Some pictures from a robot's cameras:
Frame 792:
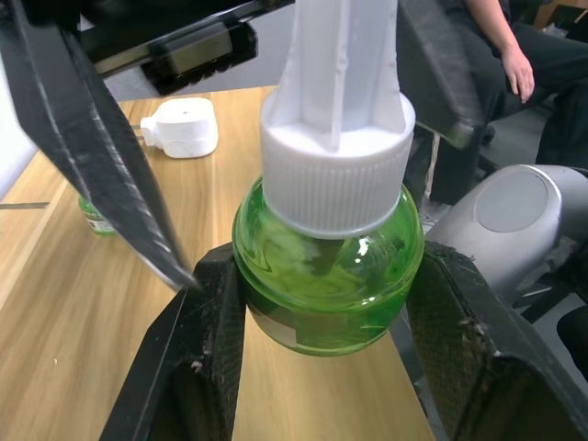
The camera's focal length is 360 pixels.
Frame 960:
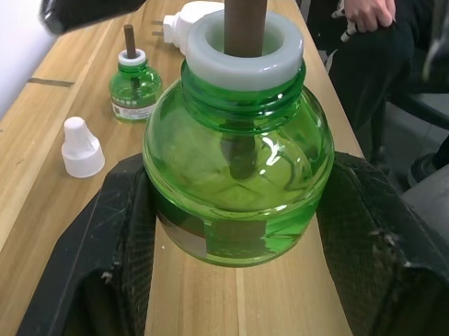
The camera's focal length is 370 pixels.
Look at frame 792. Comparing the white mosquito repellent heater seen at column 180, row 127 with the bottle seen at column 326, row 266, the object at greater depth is the white mosquito repellent heater.
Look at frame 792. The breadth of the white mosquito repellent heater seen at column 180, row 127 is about eight centimetres.
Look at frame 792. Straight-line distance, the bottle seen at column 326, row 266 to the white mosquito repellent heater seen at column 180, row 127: thirty-three centimetres.
